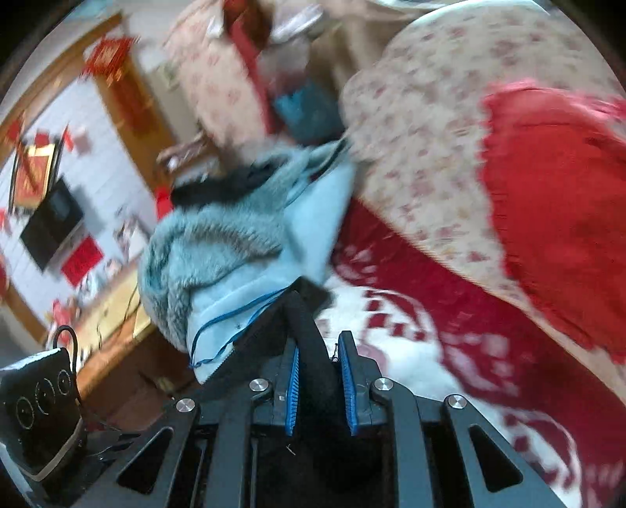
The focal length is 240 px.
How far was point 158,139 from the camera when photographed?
1.166m

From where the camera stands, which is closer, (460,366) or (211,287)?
(460,366)

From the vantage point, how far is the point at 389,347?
245 mm

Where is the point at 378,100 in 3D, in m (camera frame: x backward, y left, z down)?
(-0.498, -0.167, -0.462)

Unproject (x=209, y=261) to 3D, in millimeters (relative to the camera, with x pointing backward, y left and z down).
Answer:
(-348, 163, -21)

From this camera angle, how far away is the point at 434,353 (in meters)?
0.215

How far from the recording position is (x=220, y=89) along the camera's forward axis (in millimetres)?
949

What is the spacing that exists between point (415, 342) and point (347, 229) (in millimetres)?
238

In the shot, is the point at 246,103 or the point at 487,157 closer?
the point at 487,157

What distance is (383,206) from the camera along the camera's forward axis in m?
0.454

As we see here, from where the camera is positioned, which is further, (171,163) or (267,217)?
(171,163)

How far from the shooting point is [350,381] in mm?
82

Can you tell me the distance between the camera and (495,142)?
0.697 ft

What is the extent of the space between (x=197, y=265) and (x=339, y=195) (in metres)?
0.267

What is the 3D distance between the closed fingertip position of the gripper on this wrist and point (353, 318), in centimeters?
17.9

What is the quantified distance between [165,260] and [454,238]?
0.500 meters

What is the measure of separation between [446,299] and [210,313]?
0.312m

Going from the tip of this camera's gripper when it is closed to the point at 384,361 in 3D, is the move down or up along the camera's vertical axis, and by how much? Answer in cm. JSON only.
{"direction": "down", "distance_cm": 5.3}

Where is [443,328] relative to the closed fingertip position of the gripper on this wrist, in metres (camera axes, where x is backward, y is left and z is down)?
(-0.104, -0.140, 0.021)

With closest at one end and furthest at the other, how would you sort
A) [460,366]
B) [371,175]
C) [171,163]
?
[460,366]
[371,175]
[171,163]

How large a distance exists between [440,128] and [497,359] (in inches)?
17.03

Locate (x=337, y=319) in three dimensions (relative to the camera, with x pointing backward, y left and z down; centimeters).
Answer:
(-30.9, -2.8, 5.7)

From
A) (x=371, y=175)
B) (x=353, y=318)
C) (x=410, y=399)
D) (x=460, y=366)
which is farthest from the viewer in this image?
(x=371, y=175)

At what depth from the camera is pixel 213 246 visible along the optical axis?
1.170ft

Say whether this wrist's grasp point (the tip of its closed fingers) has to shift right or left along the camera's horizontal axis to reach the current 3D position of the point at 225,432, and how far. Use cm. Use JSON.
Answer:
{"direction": "left", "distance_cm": 2.6}

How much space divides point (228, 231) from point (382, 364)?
0.281m

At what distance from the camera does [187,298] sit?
1.064 feet
